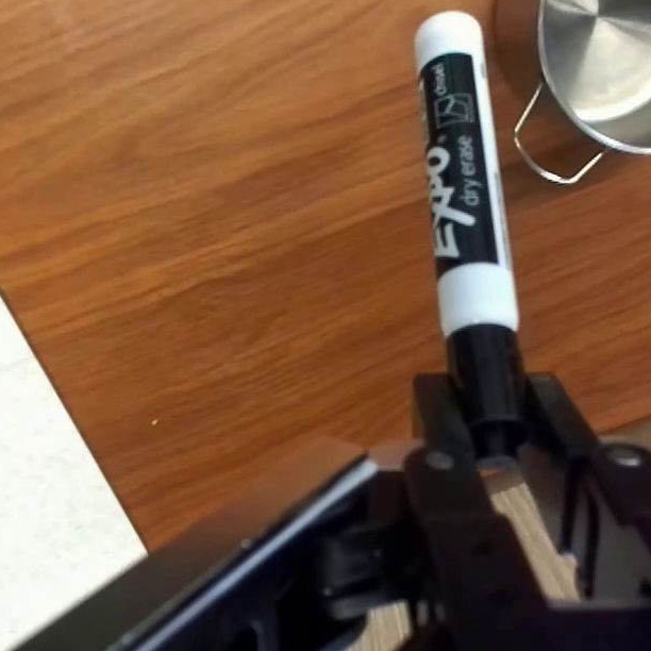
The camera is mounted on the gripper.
i wonder if the marker is wider than 4 centimetres
Answer: No
